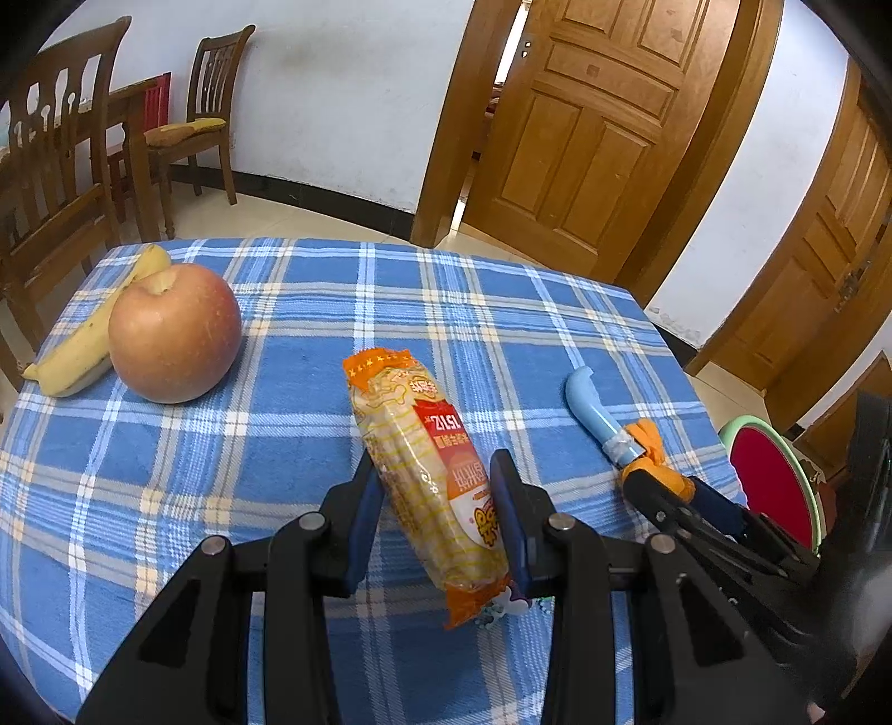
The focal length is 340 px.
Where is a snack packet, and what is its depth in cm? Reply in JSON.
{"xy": [432, 472], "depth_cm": 9.6}
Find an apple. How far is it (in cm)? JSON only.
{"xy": [174, 325], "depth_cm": 11.1}
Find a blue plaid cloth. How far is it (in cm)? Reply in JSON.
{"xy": [190, 474], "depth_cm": 12.0}
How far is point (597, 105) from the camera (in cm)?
93.4
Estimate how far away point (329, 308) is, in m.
0.209
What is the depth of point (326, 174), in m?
1.229
